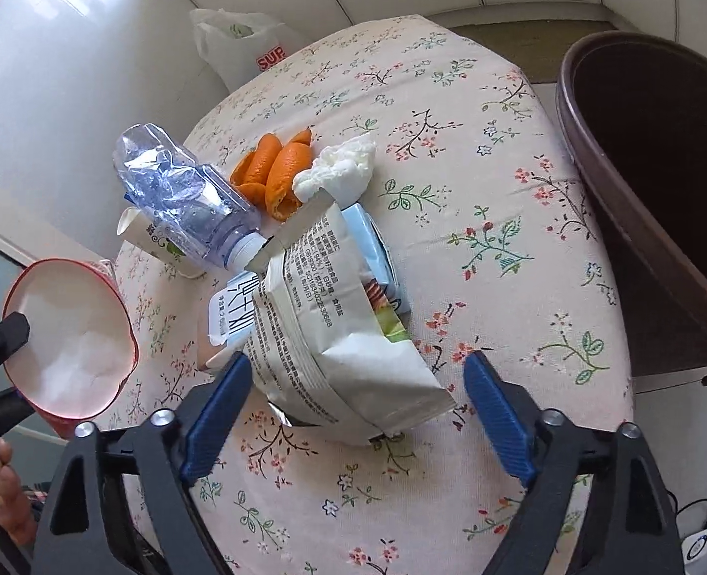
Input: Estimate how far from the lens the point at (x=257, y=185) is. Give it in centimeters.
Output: Roughly 21.6 cm from the viewpoint.
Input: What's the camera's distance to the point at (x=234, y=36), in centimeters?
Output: That's 58.8 cm.
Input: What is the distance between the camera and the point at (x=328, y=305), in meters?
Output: I'd say 0.104 m.
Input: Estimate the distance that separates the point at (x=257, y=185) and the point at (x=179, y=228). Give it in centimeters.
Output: About 6.8 cm.
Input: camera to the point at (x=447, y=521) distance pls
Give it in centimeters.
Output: It's 10.0 cm away.
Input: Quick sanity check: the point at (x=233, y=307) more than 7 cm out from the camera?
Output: yes
